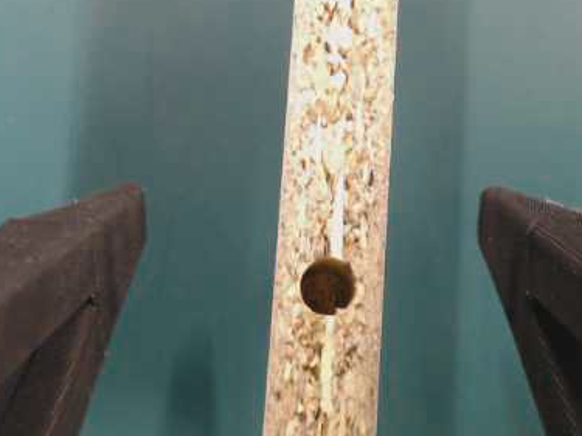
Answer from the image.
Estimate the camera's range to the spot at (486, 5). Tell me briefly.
About 207 mm from the camera.

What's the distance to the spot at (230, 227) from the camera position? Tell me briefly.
Estimated at 198 mm.

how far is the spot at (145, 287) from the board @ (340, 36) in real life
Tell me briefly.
Roughly 71 mm in a straight line.

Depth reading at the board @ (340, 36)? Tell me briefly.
The camera is 152 mm from the board @ (340, 36).

